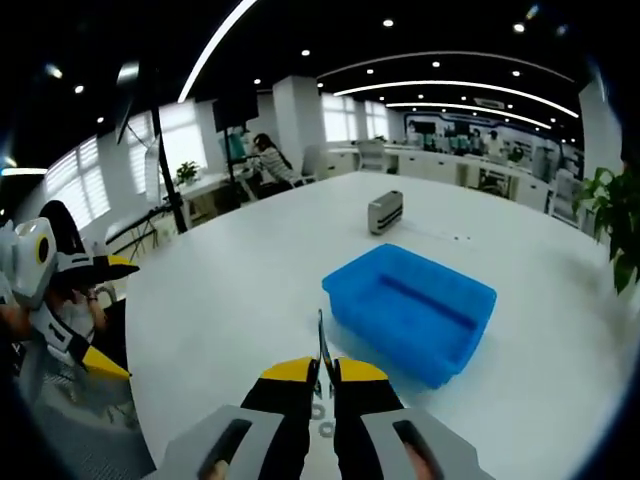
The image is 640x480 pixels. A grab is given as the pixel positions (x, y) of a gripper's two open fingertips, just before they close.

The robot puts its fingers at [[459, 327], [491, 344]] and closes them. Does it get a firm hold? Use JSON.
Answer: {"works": true}

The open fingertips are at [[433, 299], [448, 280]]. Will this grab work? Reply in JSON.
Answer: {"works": true}

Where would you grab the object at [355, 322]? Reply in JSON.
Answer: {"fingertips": [[462, 332], [486, 345]]}

